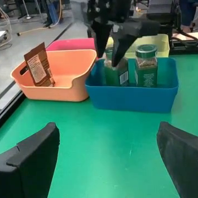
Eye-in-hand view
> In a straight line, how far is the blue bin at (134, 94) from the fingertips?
0.267 m.
